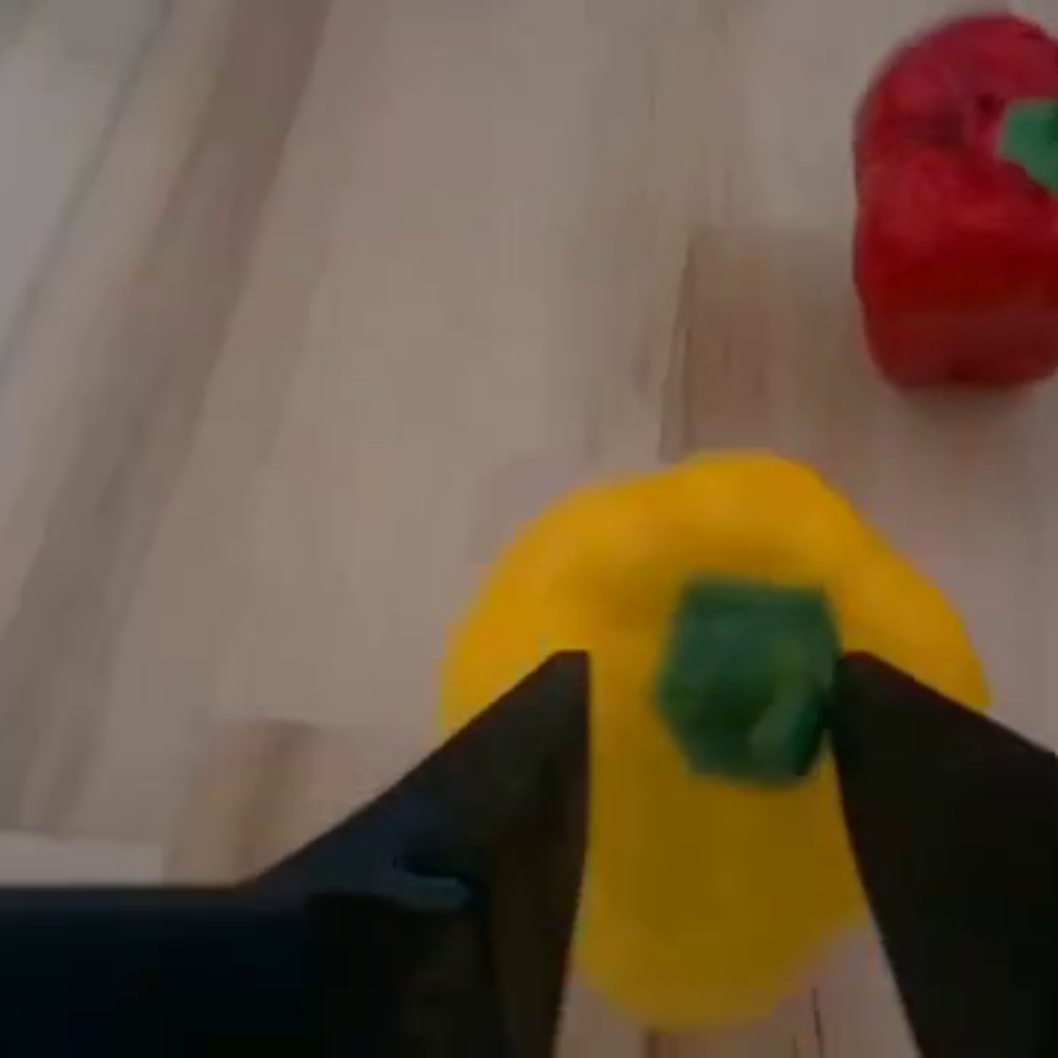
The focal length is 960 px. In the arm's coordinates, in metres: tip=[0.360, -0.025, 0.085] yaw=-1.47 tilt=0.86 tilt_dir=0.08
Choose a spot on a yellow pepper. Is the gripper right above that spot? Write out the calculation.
Yellow pepper: pixel (703, 733)
Spot straight below the gripper: (726, 704)
Error right in the image ≈ -0.002 m
Error up in the image ≈ -0.002 m
Image right, in the arm's axes = (cos(yaw), sin(yaw)) = (cos(-1.47), sin(-1.47)) = (0.101, -0.995)
Image up, in the arm's axes = (-sin(yaw), cos(yaw)) = (0.995, 0.101)
Move = error right × image right + error up × image up = -0.002 × (0.101, -0.995) + (-0.002) × (0.995, 0.101) = (-0.002, 0.002) m
New position = tip + move = (0.360, -0.025) + (-0.002, 0.002) = (0.358, -0.023) m
Length of the move = √((-0.002)² + 0.002²) = 0.003 m
Lined up (within 0.02 m)? 0.003 < 0.02, so yes
